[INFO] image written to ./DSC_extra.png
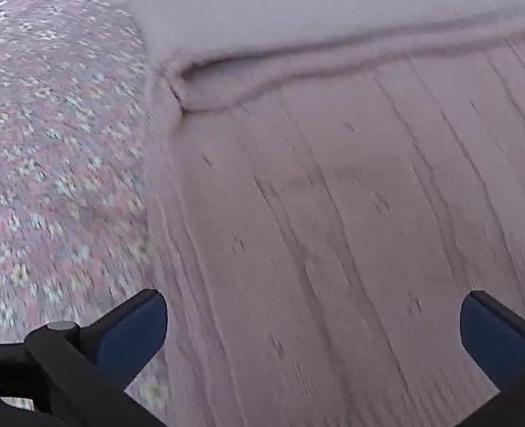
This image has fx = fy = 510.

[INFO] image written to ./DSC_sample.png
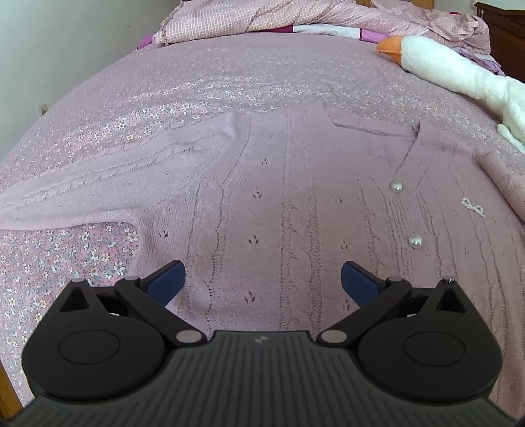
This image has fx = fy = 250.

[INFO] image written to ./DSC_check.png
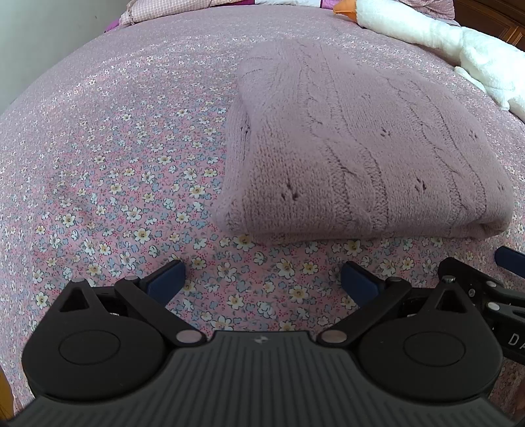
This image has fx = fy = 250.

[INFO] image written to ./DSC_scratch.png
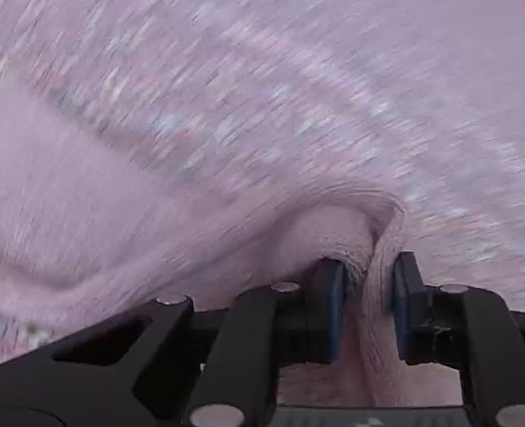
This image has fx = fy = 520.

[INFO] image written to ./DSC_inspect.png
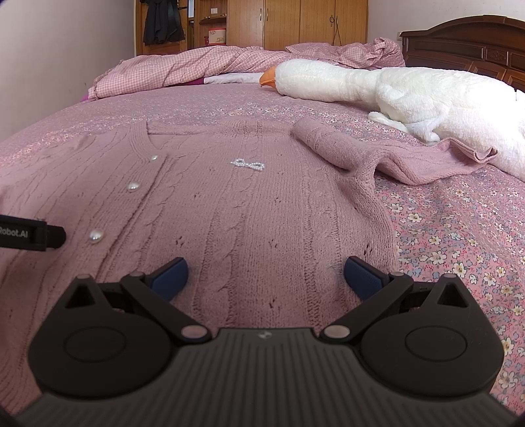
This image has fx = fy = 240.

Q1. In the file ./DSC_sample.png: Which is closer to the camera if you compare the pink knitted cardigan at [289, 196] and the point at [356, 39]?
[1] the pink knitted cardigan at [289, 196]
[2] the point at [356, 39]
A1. 1

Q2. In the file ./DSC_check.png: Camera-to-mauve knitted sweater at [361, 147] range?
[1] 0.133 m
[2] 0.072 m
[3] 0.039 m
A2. 1

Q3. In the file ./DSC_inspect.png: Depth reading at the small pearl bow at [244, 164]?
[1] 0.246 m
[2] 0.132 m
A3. 1

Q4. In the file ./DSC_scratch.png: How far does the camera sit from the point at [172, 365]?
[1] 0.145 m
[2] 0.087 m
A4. 2

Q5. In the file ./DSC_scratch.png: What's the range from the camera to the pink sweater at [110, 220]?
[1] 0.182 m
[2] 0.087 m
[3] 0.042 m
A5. 1

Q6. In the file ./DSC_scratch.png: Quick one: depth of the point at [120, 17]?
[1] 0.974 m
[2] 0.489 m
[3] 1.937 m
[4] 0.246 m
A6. 4

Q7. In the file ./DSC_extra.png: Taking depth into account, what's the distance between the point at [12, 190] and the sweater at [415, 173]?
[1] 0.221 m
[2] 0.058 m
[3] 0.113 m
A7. 1

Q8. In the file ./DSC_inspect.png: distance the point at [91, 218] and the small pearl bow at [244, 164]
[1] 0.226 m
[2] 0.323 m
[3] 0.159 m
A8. 3

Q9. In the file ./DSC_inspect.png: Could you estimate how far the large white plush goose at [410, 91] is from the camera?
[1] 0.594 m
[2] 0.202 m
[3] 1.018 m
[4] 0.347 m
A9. 4

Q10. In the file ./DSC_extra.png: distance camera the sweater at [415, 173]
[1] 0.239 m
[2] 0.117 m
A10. 1

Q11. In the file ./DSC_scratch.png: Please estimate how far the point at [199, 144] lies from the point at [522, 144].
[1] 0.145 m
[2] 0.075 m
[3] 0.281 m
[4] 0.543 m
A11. 3

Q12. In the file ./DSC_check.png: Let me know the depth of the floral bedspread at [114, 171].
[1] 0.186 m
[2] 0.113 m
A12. 1

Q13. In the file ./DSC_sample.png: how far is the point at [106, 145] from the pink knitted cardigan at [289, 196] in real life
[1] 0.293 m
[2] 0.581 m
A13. 1

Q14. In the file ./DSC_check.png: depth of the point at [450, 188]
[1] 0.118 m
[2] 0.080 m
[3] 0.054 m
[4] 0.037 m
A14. 1

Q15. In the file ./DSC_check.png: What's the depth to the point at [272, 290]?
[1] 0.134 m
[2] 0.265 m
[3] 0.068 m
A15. 1

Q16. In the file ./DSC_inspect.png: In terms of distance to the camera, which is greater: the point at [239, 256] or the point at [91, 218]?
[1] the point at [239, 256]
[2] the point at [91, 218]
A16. 2

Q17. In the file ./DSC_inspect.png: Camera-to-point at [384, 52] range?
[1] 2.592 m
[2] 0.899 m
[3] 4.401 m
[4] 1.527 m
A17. 2

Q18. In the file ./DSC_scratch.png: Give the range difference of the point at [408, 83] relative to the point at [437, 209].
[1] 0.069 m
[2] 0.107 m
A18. 1

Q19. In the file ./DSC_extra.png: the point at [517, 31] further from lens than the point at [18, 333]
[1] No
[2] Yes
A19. 2

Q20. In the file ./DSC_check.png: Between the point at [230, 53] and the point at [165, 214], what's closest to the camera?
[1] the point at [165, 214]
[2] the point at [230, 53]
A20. 1

